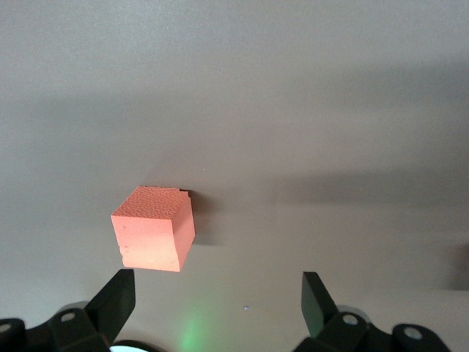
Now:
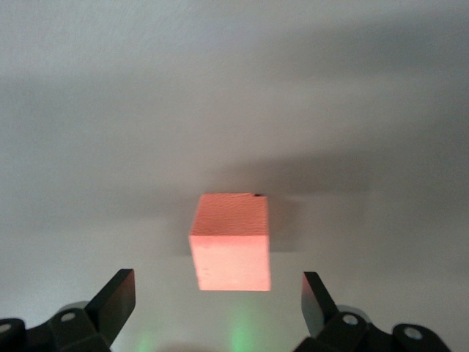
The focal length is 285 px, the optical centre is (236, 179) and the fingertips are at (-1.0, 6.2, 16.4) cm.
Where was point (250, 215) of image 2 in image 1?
[168, 204]
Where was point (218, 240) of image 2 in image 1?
[134, 221]
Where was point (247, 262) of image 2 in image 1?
[159, 242]
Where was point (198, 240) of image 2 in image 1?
[118, 220]
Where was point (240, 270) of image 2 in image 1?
[154, 250]
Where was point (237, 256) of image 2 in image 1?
[151, 236]
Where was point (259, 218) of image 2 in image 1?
[173, 206]
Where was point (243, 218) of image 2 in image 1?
[161, 205]
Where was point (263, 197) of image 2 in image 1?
[185, 192]
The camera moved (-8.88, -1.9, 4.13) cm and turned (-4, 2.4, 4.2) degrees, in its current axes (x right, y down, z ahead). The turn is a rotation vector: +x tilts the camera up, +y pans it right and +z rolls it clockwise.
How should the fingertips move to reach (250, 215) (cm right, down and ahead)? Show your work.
In image 1: (168, 204)
Lens distortion: small
Without the rotation = (168, 204) rotated by (4, -2.4, -4.2) degrees = (157, 190)
Shift in x = 157 - 250 = -93 px
Pixels from centre = 157 - 236 = -79 px
Depth = (focal length * move right - pixels from centre * move ahead) / shift = (285 * (-8.88) - (-79) * 4.13) / (-93) = (-2530.8 - (-326.27)) / (-93) = -2204.53 / (-93) = 23.7 cm
Right of the camera = (x - centre x) * depth / focal length = (250 - 236) * 23.7 / 285 = 1.2 cm
Down from the camera = (y - centre y) * depth / focal length = (215 - 179) * 23.7 / 285 = 3.0 cm
From the fingertips = (right, down, depth) - fingertips = (1.2, 3.0, 23.7) - (-1.0, 6.2, 16.4) = (2.2, -3.2, 7.3) cm
Between the fingers? no
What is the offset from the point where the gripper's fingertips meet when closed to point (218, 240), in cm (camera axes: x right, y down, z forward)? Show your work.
In image 1: (134, 221)
Lens distortion: small
Without the rotation = (134, 221) rotated by (4, -2.4, -4.2) degrees = (124, 209)
Shift in x = 124 - 218 = -94 px
Pixels from centre = 124 - 236 = -112 px
Depth = (focal length * move right - pixels from centre * move ahead) / shift = (285 * (-8.88) - (-112) * 4.13) / (-94) = (-2530.8 - (-462.56)) / (-94) = -2068.24 / (-94) = 22.0 cm
Right of the camera = (x - centre x) * depth / focal length = (218 - 236) * 22.0 / 285 = -1.4 cm
Down from the camera = (y - centre y) * depth / focal length = (240 - 179) * 22.0 / 285 = 4.7 cm
From the fingertips = (right, down, depth) - fingertips = (-1.4, 4.7, 22.0) - (-1.0, 6.2, 16.4) = (-0.4, -1.5, 5.6) cm
Between the fingers? no
